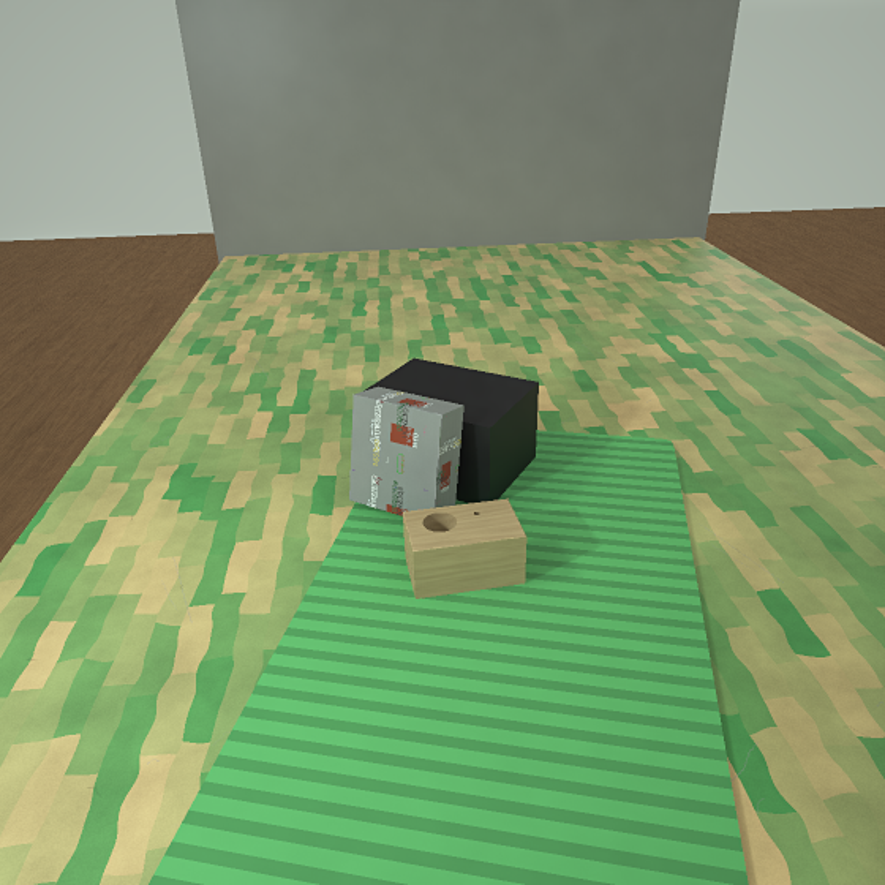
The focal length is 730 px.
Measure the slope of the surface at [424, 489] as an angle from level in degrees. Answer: 79
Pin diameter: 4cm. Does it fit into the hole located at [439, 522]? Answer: no
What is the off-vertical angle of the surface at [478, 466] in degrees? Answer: 0
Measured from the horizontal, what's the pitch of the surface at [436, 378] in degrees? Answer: 0
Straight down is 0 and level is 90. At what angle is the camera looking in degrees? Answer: 62
